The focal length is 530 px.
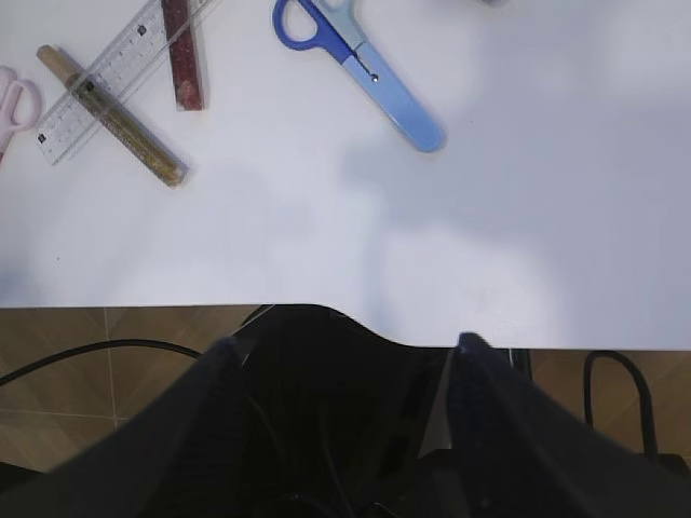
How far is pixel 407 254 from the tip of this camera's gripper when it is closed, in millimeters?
178

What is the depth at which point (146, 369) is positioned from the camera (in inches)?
51.72

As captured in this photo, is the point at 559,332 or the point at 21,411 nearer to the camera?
the point at 559,332

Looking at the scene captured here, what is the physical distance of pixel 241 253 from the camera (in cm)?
32.6

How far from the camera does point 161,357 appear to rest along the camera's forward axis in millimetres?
1297

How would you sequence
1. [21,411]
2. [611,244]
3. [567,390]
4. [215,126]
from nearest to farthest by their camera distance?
1. [611,244]
2. [215,126]
3. [567,390]
4. [21,411]

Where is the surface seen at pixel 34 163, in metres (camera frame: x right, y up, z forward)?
(-0.218, 0.052, 0.371)

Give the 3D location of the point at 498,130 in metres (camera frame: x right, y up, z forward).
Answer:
(0.078, 0.056, 0.275)

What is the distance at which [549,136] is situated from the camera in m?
0.27

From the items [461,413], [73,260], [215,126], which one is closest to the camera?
[461,413]

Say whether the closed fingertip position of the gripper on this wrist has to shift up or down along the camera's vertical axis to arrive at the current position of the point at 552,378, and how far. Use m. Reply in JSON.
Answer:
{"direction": "down", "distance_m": 0.240}

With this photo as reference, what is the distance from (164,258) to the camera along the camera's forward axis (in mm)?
343

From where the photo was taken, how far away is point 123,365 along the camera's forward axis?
1330 mm

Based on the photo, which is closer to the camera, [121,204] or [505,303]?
[505,303]

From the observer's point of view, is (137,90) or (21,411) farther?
(21,411)

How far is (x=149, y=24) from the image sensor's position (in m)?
0.32

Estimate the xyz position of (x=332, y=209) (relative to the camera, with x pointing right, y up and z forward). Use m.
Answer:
(-0.009, 0.016, 0.306)

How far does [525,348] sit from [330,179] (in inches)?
5.51

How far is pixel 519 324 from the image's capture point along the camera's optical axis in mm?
279

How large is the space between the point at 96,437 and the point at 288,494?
123.6cm

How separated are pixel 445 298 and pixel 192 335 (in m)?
1.04

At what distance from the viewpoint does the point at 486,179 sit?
279 mm

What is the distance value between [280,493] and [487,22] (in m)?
0.33

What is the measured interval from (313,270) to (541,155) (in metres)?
0.14

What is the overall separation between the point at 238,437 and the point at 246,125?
237 millimetres

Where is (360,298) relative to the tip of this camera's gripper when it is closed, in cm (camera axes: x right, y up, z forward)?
(0.8, -0.9, 18.4)

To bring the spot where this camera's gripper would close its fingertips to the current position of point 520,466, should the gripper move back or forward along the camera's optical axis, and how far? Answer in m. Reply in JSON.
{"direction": "back", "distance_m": 0.043}
